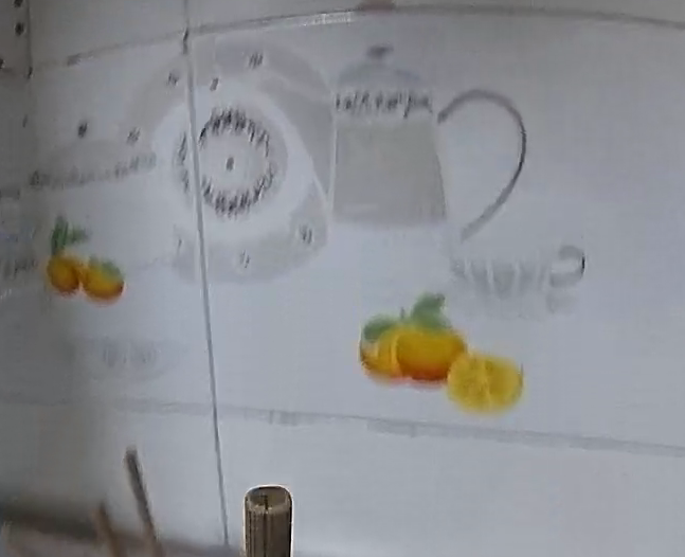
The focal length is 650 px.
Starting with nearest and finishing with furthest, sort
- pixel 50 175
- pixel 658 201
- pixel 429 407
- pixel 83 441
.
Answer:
pixel 658 201 < pixel 429 407 < pixel 50 175 < pixel 83 441

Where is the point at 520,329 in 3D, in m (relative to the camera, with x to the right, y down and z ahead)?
(0.103, 0.026, 0.367)

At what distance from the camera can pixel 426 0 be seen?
34.7cm

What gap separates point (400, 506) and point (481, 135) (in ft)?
0.774

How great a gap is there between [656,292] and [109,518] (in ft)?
1.390

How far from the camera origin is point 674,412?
350mm

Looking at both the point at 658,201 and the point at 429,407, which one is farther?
the point at 429,407

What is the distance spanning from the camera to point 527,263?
0.360 metres

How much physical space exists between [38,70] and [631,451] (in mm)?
460

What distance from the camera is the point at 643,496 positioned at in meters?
0.362

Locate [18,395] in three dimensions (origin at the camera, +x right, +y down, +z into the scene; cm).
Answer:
(-25.5, 8.4, 46.3)

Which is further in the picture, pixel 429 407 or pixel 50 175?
pixel 50 175

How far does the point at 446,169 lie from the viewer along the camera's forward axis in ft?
1.190

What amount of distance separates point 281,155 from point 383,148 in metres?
0.060

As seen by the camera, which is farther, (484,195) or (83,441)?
(83,441)

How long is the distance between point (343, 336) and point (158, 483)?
0.605 ft

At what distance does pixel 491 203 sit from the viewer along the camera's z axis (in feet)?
1.180

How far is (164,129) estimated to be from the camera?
0.396 metres

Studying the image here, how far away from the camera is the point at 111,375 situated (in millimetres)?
438

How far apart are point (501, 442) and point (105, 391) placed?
0.904 ft

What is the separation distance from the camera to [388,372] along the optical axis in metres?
0.391

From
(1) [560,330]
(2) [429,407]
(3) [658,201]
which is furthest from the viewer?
(2) [429,407]

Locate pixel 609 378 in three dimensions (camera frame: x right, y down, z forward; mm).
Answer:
(158, 51, 358)
